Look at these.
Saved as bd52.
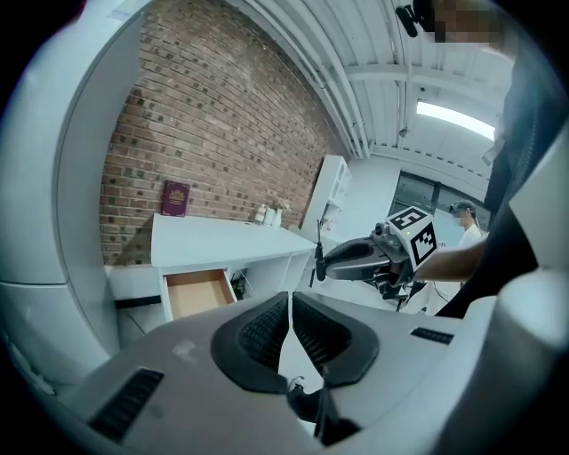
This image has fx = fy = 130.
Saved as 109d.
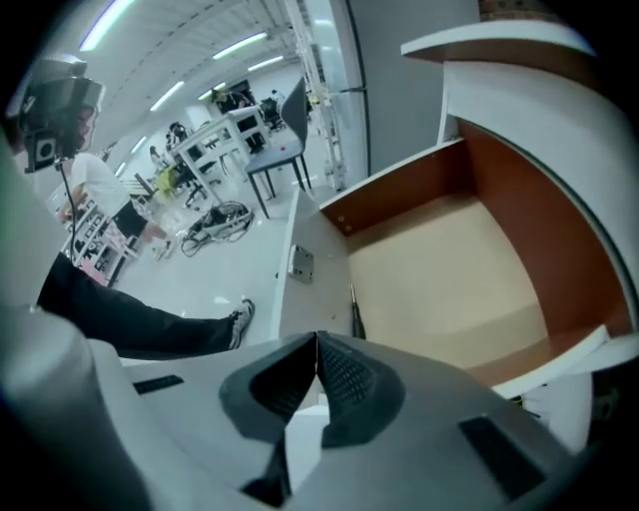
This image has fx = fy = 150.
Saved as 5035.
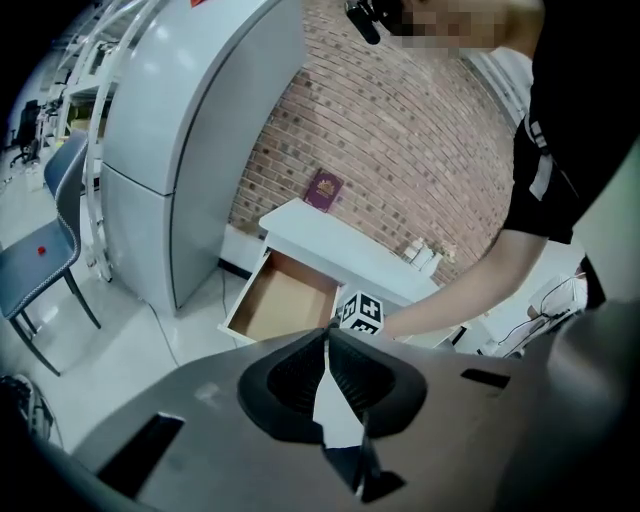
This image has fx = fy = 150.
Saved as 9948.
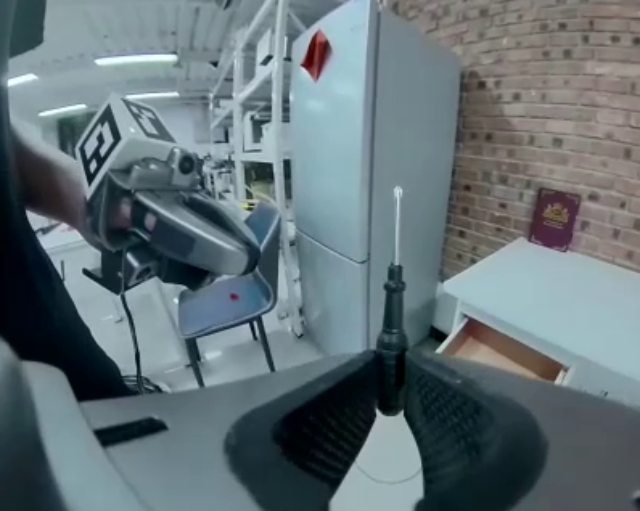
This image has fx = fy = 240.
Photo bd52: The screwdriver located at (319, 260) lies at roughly twenty-one centimetres from the camera.
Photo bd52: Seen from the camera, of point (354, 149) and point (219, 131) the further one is point (354, 149).
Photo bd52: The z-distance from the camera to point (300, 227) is two hundred three centimetres.
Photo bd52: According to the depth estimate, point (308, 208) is two hundred centimetres from the camera.
